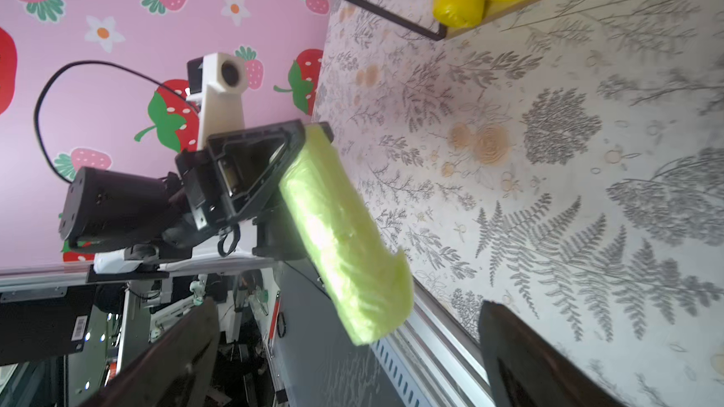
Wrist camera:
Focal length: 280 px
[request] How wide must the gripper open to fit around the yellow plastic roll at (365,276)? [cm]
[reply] about 4.9 centimeters
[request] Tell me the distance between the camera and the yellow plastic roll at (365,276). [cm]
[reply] about 17.0 centimeters
